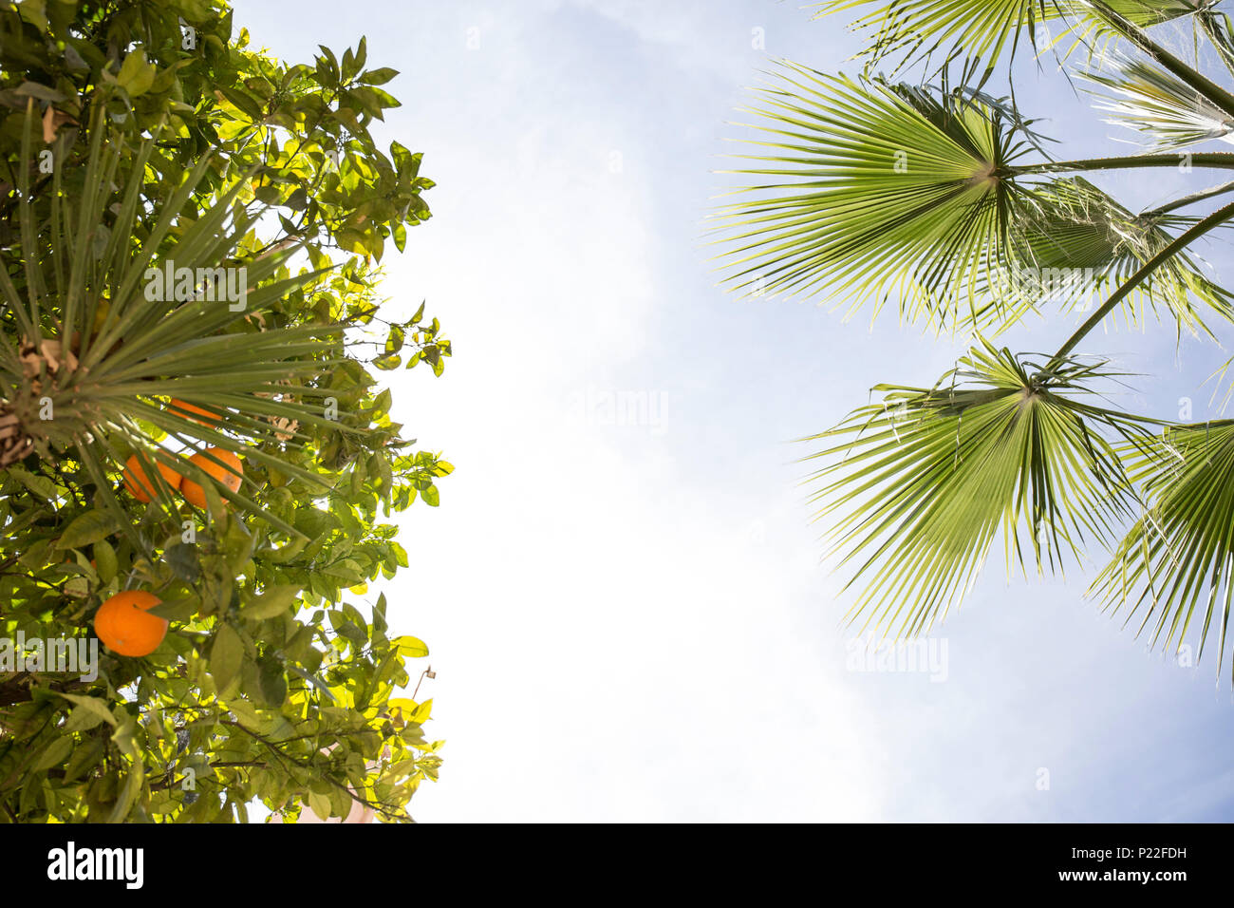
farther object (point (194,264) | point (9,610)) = point (9,610)
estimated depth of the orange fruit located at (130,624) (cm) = 90
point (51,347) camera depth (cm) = 80
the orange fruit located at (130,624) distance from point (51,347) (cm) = 29
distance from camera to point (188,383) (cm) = 84
